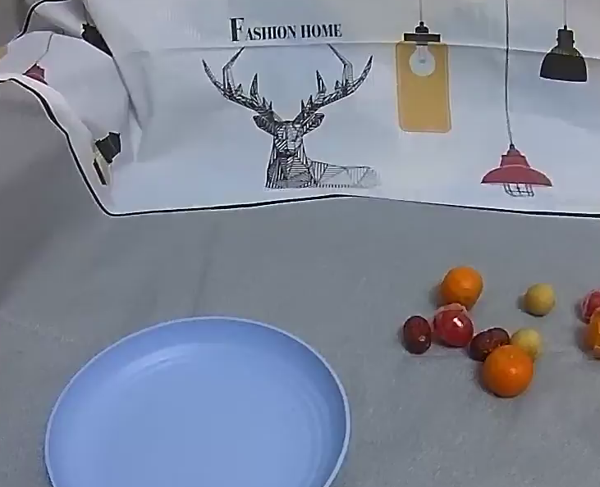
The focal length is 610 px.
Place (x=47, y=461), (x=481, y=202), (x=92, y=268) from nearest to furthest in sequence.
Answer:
(x=47, y=461), (x=92, y=268), (x=481, y=202)

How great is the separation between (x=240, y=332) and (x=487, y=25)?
455mm

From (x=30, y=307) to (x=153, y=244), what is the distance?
0.143m

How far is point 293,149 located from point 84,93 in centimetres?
24.0

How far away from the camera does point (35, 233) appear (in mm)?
520

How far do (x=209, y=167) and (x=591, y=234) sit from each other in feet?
1.365

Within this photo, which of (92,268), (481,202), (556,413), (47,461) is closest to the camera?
(47,461)

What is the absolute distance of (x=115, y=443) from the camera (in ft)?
1.254

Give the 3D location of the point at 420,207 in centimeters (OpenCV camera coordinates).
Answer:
(12.2, -3.9, 62.0)

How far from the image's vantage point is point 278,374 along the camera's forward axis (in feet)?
1.396

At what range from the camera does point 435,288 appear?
51.6cm

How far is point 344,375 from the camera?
440mm

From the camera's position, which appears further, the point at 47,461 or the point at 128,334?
the point at 128,334

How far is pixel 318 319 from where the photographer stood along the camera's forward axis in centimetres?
49.2

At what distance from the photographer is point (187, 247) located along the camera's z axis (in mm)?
582

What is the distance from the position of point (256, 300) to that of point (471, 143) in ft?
1.069

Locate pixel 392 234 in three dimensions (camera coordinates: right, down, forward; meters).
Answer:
(0.088, -0.010, 0.582)

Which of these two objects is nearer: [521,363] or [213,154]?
[521,363]

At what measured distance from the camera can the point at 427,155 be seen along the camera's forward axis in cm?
67.7

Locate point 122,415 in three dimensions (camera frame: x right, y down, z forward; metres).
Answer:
(-0.124, 0.116, 0.401)

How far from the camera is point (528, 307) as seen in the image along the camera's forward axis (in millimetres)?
484

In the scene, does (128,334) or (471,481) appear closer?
(471,481)

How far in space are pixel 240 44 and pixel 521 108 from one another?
12.93 inches
